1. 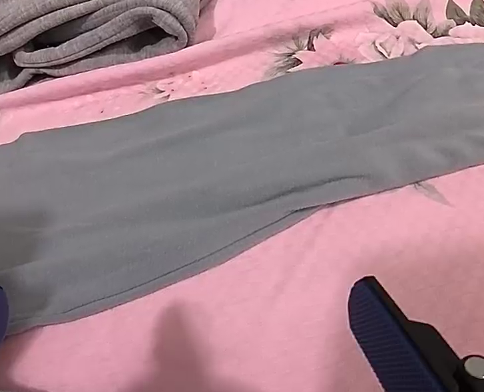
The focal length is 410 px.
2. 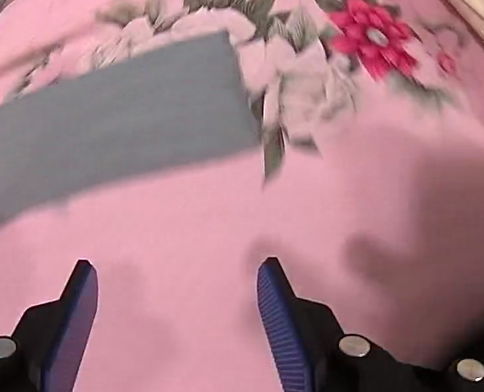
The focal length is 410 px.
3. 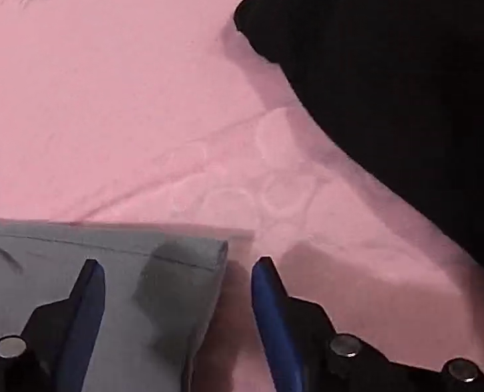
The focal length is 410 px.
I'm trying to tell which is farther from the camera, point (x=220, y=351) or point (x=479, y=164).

Point (x=220, y=351).

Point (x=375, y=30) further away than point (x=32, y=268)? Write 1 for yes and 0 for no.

0

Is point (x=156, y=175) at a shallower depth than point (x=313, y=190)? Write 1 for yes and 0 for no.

0

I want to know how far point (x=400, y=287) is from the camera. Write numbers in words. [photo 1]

Seven inches.

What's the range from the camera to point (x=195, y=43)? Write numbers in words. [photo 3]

Eight inches.

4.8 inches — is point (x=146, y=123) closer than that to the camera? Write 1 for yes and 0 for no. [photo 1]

0

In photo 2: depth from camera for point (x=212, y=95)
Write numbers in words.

Eleven inches.

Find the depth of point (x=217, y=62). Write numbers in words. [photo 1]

Twelve inches.

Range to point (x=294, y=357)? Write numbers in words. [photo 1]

Six inches.

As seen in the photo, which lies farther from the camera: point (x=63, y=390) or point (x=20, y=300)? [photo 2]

Point (x=20, y=300).

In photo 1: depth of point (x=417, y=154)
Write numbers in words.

Nine inches.

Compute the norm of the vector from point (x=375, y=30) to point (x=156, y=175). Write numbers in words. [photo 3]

Four inches.

